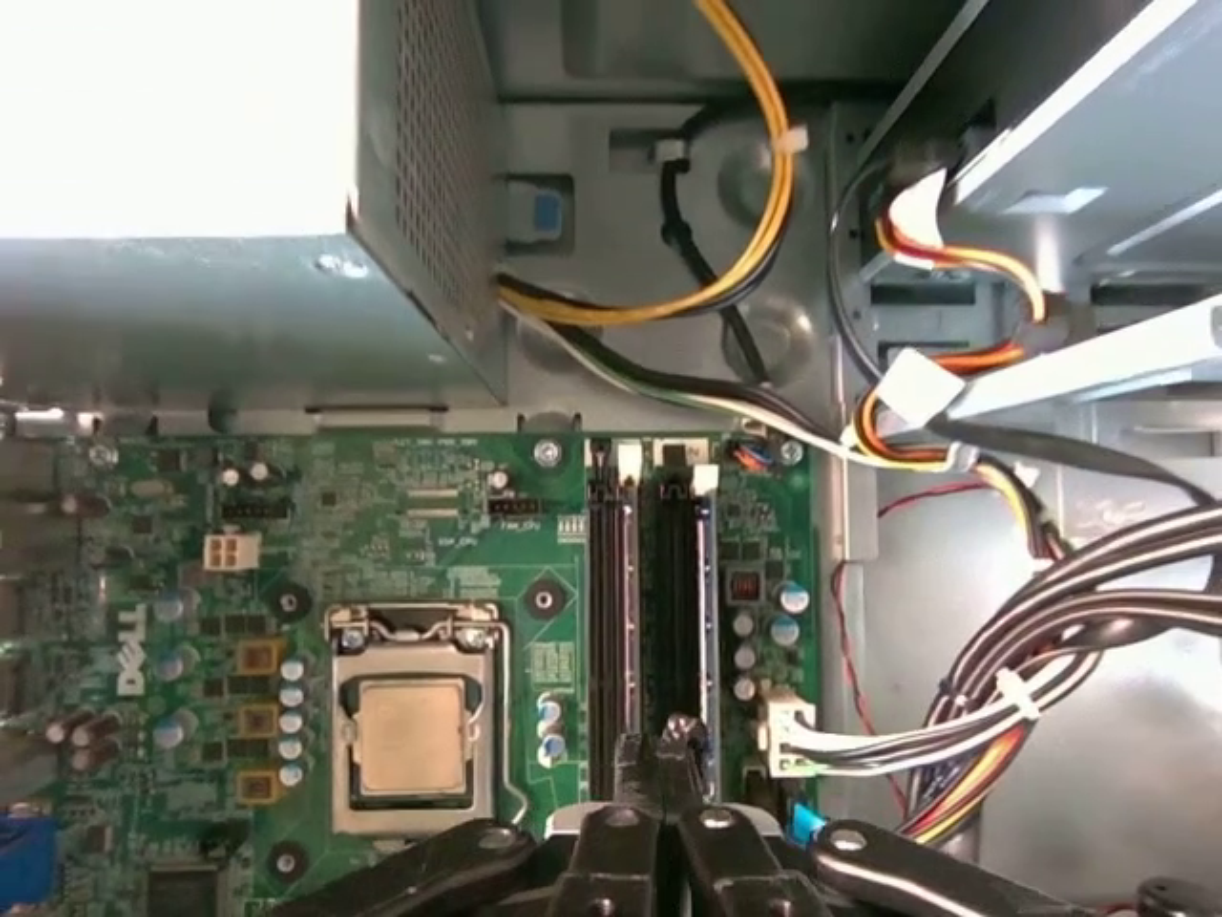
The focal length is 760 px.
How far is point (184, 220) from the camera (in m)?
0.086
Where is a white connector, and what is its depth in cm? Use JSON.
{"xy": [787, 707], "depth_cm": 20.2}
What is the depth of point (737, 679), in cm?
21.5
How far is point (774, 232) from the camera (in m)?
0.176
